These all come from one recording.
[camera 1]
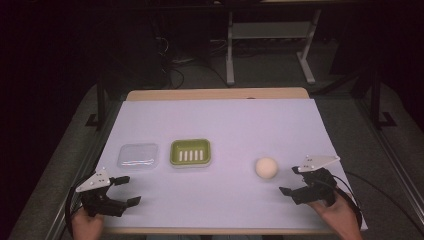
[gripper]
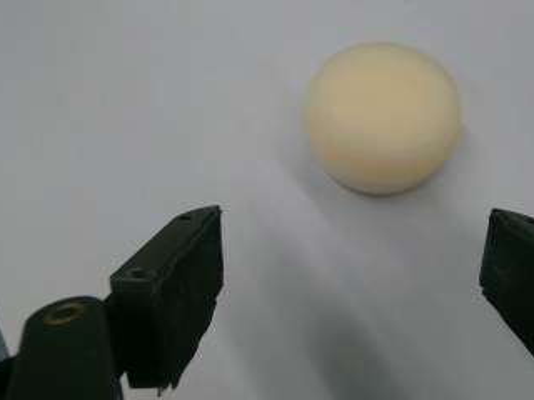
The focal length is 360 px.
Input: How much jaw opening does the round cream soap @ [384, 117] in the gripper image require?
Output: To grasp the round cream soap @ [384, 117] in the gripper image, the gripper must open about 6 cm.
